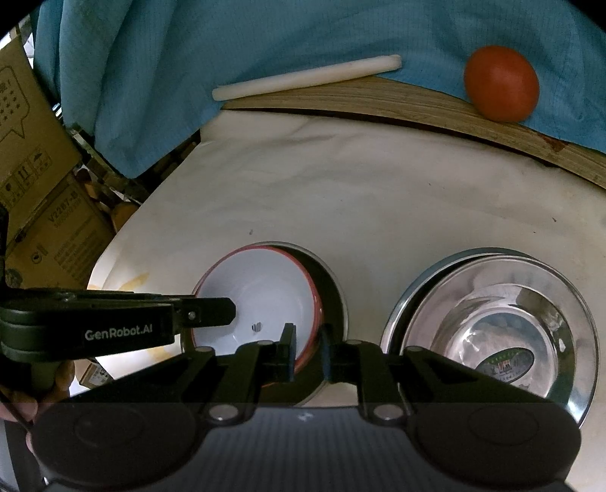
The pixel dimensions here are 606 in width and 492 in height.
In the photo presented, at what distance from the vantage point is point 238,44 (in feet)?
0.80

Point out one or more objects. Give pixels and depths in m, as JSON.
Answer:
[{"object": "steel bowl", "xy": [503, 325], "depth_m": 0.161}, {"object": "steel plate", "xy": [416, 295], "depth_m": 0.180}]

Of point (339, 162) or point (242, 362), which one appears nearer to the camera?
point (242, 362)

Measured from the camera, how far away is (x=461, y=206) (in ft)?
0.71

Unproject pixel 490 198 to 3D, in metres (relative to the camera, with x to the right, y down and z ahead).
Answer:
(0.172, -0.060, 0.210)

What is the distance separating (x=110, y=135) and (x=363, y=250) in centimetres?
30.7

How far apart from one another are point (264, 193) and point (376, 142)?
133 millimetres

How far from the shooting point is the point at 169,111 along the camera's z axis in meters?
0.28

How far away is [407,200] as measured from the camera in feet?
0.78

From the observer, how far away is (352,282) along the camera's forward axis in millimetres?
220

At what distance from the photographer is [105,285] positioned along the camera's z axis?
286 mm

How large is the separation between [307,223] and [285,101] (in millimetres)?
147

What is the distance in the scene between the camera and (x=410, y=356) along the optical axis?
0.279ft

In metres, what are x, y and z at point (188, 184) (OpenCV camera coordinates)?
(-0.151, -0.104, 0.335)

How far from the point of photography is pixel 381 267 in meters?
0.22

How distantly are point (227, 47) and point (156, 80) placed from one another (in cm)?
9.1

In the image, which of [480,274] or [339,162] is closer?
[480,274]

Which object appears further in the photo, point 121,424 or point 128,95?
point 128,95
